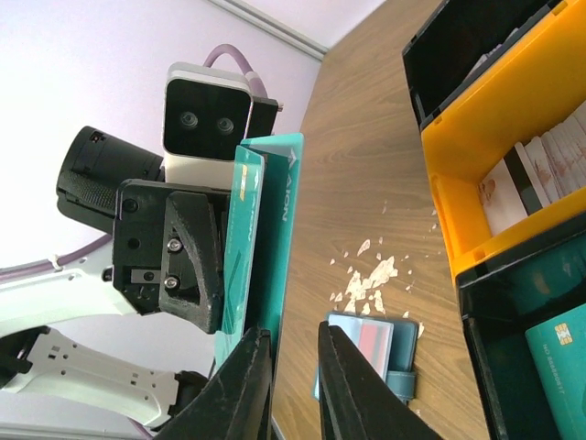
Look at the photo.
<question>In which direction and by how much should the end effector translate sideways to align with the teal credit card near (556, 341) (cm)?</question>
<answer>right by 15.1 centimetres</answer>
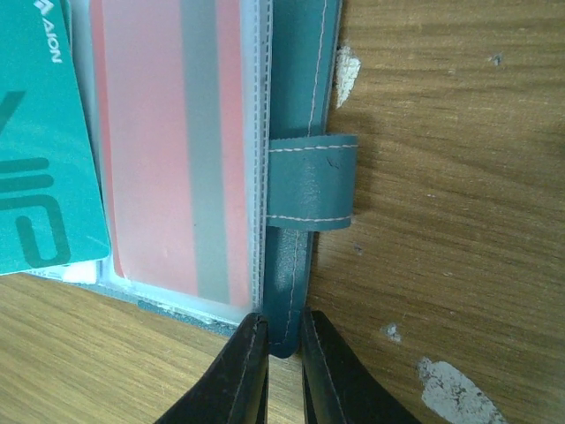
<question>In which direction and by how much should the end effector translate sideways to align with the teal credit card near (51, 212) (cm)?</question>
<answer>left by 7.2 centimetres</answer>
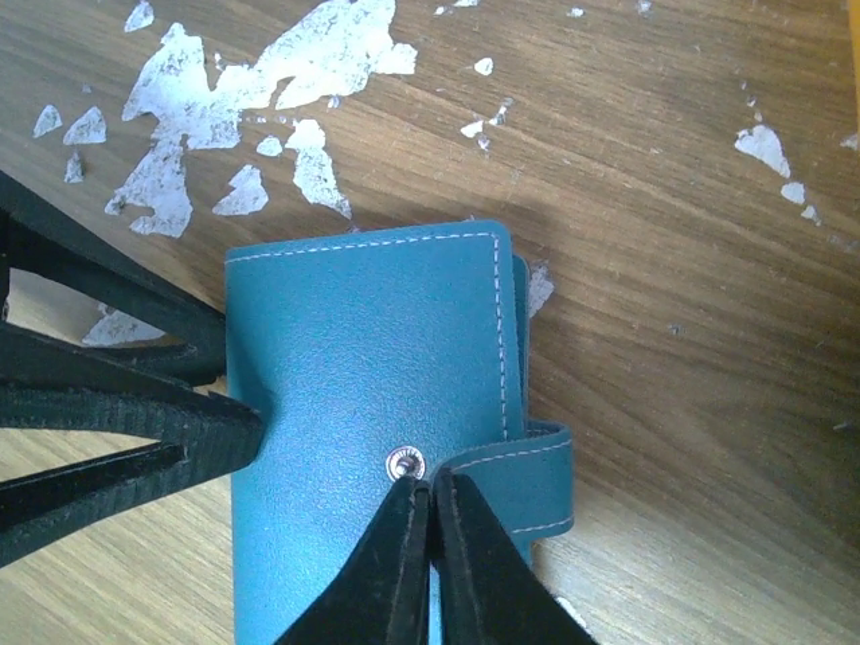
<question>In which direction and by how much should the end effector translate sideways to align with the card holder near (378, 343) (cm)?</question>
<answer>left by 1.2 centimetres</answer>
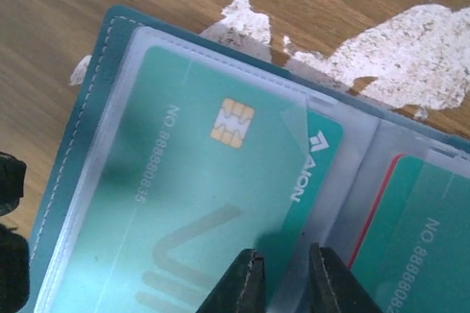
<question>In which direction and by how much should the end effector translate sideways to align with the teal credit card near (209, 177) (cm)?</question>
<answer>left by 2.0 centimetres</answer>
